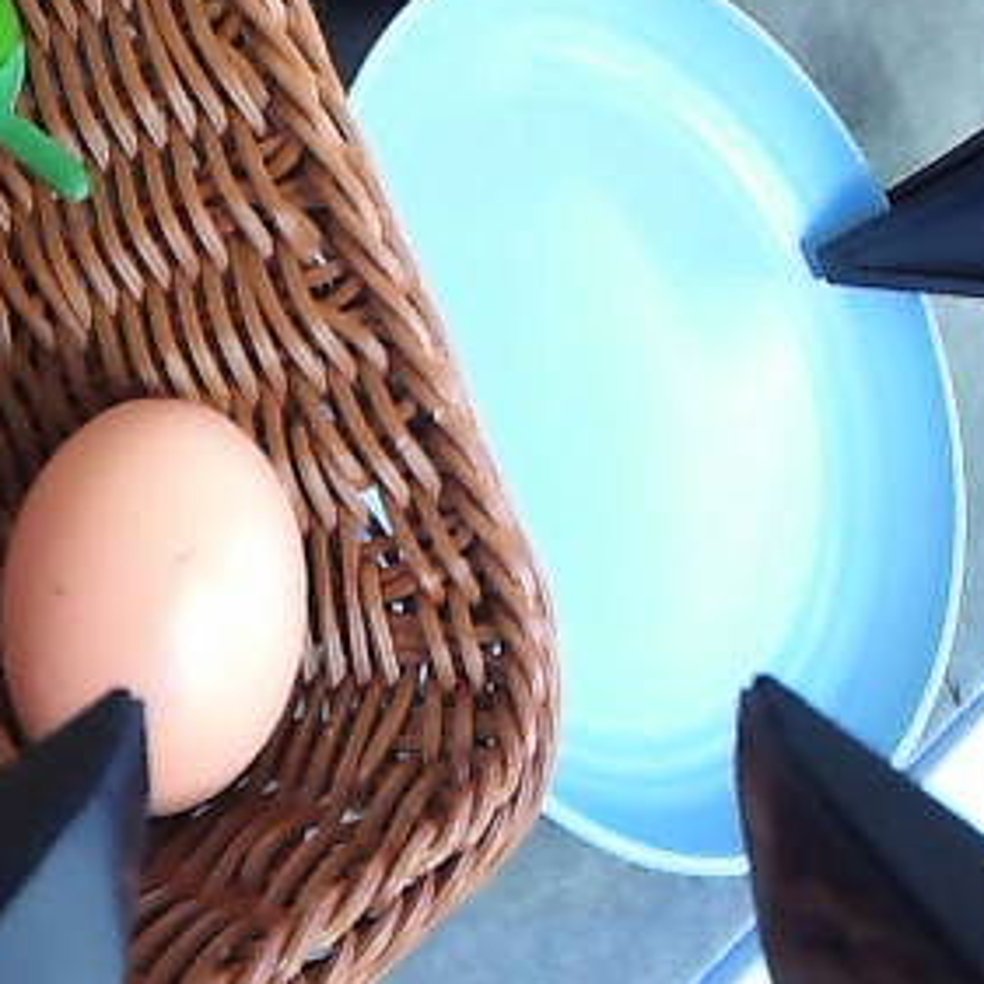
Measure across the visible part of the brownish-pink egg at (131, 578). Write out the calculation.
True size ≈ 4.7 cm
Edges: (18, 509), (296, 679)
Size in pixels = √((296 - 18)² + (679 - 509)²) = 326 px
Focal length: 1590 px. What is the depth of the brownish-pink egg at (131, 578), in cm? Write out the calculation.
Depth = focal length × true size / size in pixels = 1590 × 4.7 / 326 = 22.9 cm
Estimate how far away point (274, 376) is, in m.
0.248
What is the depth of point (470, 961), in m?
0.302
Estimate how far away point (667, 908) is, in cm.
33.9
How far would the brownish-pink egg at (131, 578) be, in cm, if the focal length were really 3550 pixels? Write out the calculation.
Depth = focal length × true size / size in pixels = 3550 × 4.7 / 326 = 51.2 cm
